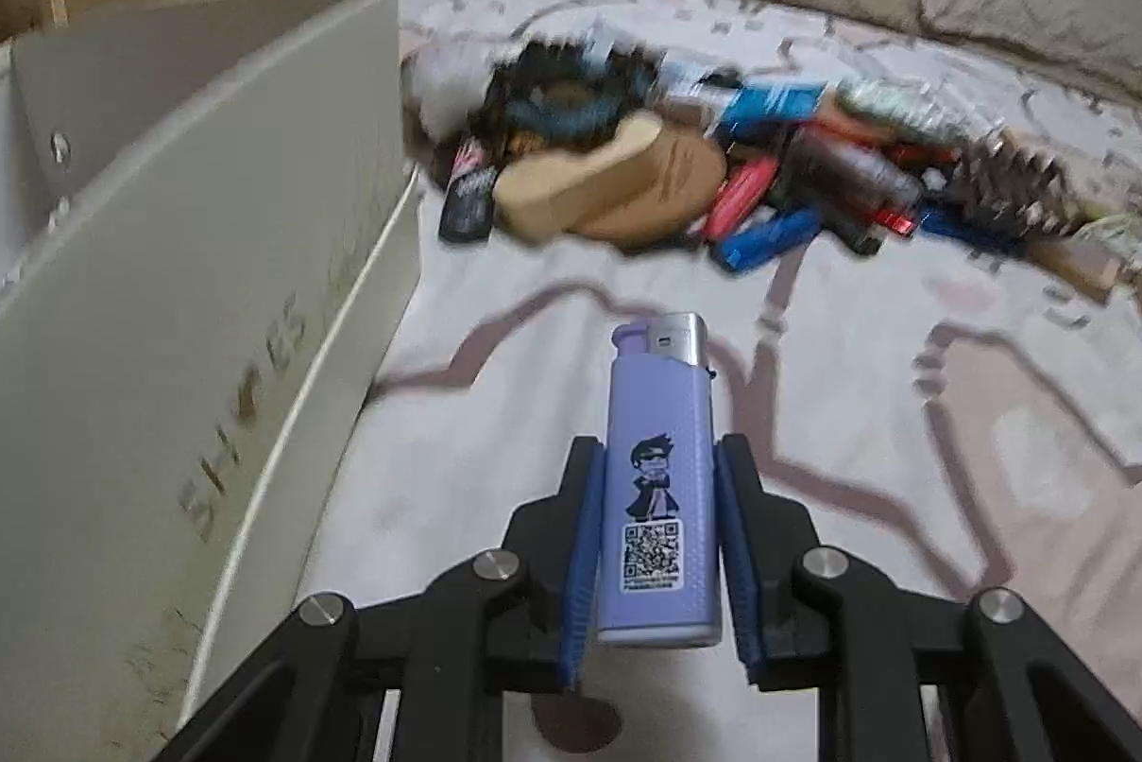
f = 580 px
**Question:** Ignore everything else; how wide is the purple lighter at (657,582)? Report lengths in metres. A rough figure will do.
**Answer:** 0.02m

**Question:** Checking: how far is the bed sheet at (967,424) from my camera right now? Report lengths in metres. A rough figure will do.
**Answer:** 0.22m

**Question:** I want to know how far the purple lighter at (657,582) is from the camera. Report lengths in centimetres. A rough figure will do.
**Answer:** 10cm

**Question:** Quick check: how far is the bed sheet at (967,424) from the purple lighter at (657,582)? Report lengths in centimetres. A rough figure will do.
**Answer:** 18cm

